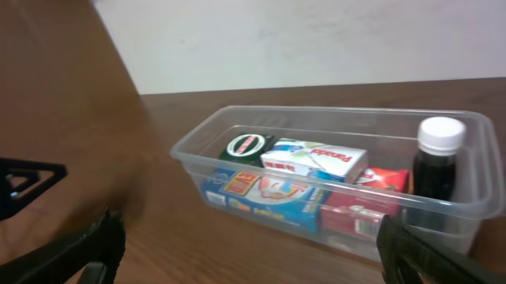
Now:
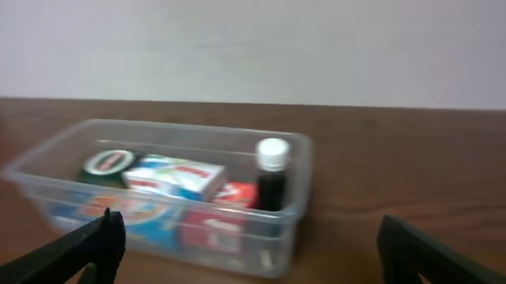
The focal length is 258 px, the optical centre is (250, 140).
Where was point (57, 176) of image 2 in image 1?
[204, 156]
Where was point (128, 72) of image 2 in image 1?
[246, 63]
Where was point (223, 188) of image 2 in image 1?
[365, 173]
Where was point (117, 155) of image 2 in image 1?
[250, 138]
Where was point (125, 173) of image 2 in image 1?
[261, 156]
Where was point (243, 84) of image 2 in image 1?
[367, 62]
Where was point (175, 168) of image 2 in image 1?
[311, 151]
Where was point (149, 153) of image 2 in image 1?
[279, 137]
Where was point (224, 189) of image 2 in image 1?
[366, 175]
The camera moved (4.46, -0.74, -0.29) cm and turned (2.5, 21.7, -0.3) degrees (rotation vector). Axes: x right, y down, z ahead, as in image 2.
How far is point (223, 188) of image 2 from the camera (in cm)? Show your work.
Match in image 1: (365, 173)
Lens distortion: small
With the camera's turn undone = (365, 173) rotated by (-2.5, -21.7, 0.3) degrees = (261, 182)
Disparity in x = 261 - 223 = 38 px
Pixels from centre = 261 - 250 = 11 px
Depth = (focal length * move right - pixels from centre * move ahead) / disparity = (258 * 4.46 - 11 * (-0.29)) / 38 = (1150.68 - (-3.19)) / 38 = 1153.87 / 38 = 30.4 cm
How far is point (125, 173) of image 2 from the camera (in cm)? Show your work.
Match in image 1: (261, 156)
Lens distortion: small
With the camera's turn undone = (261, 156) rotated by (-2.5, -21.7, 0.3) degrees = (160, 169)
Disparity in x = 160 - 125 = 35 px
Pixels from centre = 160 - 250 = -90 px
Depth = (focal length * move right - pixels from centre * move ahead) / disparity = (258 * 4.46 - (-90) * (-0.29)) / 35 = (1150.68 - 26.1) / 35 = 1124.58 / 35 = 32.1 cm
